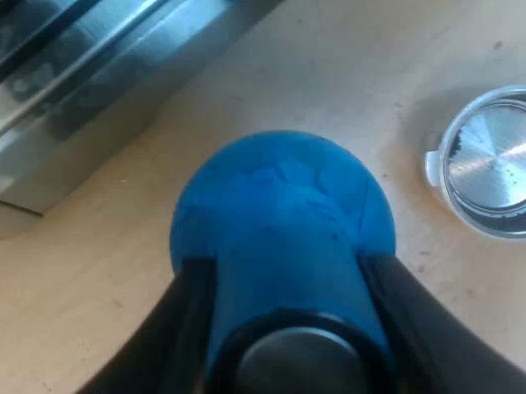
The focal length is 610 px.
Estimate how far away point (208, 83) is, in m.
0.262
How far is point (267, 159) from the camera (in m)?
0.124
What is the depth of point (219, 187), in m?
0.121
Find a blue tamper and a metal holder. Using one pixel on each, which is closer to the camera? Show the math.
Blue tamper: at (283, 215), depth ≈ 10.7 cm
Metal holder: at (506, 161), depth ≈ 25.2 cm
Comparison: 10.7 < 25.2
Closer: blue tamper
